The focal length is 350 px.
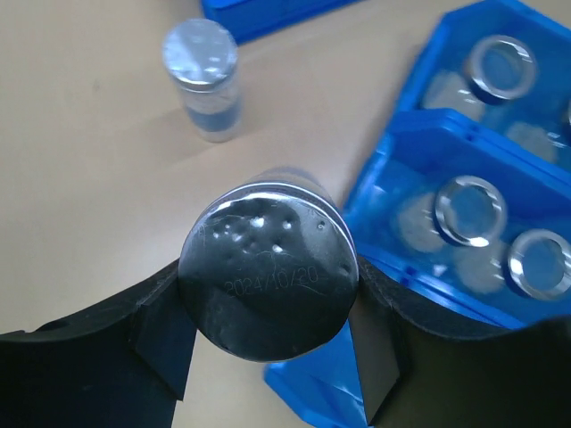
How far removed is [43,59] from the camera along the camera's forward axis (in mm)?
416

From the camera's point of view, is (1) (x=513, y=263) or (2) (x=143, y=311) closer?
(2) (x=143, y=311)

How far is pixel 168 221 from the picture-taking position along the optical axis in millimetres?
407

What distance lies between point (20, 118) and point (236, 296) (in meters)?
0.446

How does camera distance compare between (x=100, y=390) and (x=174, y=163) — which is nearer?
(x=100, y=390)

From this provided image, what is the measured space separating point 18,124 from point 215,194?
0.245 meters

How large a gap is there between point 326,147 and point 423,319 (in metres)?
0.375

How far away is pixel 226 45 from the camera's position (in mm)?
279

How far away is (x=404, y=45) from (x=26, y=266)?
0.535m

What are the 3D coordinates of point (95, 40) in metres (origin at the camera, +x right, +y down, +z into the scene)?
(-0.237, -0.219, 0.424)

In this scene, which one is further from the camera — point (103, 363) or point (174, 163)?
point (174, 163)

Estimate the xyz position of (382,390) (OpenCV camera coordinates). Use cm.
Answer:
(2.4, 4.4, 8.8)

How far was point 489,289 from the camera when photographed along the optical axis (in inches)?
16.29

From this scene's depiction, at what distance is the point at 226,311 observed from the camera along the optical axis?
0.110 m

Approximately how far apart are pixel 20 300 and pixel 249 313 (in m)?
0.401

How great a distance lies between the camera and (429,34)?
0.463 meters

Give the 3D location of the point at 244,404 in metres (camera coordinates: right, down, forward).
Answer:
(-0.049, 0.210, 0.394)

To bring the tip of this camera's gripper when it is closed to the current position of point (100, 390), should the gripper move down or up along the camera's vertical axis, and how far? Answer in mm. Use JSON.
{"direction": "down", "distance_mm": 18}

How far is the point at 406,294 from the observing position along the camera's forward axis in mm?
94

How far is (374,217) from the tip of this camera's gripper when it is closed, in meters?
0.299

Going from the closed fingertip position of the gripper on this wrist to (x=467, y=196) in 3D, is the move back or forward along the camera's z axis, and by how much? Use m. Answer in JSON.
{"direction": "forward", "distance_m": 0.183}

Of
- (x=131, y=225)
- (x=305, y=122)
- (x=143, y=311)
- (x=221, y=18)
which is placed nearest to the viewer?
(x=143, y=311)

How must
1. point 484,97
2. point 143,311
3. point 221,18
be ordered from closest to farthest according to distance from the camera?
point 143,311, point 484,97, point 221,18

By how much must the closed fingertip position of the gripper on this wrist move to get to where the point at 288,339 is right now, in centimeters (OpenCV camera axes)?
(0.6, 2.2, -3.8)

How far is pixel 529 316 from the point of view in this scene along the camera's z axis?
1.171 ft

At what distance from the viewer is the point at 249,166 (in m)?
0.422
